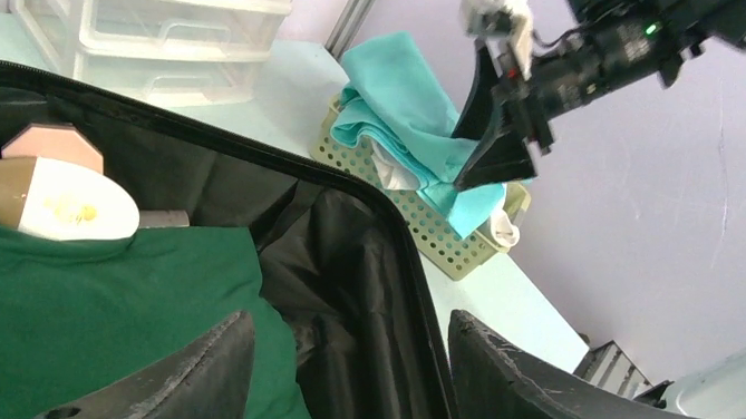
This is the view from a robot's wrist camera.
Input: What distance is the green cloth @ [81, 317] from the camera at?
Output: 0.313 m
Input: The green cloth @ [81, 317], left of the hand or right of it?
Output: left
